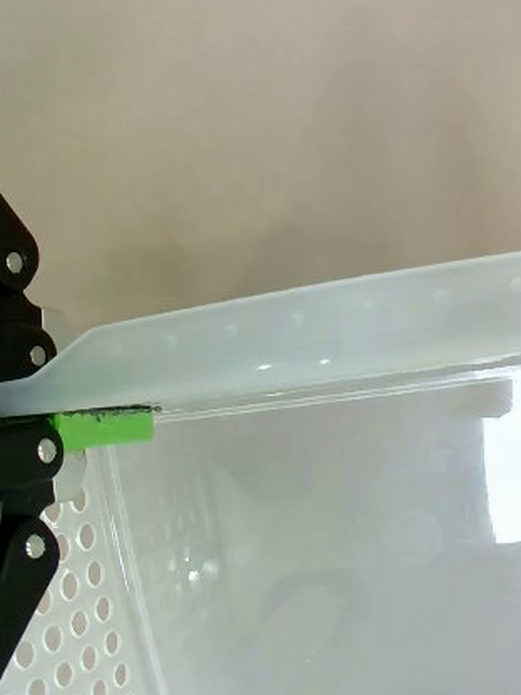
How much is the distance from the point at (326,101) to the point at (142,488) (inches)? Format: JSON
{"result_in": 5.7}
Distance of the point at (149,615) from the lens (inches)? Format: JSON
{"result_in": 7.9}
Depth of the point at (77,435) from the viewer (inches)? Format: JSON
{"result_in": 4.4}
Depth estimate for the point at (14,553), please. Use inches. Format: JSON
{"result_in": 3.4}
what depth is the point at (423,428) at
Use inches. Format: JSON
{"result_in": 6.8}
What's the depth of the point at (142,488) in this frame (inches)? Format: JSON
{"result_in": 8.0}
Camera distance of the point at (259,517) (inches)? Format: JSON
{"result_in": 7.4}
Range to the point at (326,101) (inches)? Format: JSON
{"result_in": 7.4}
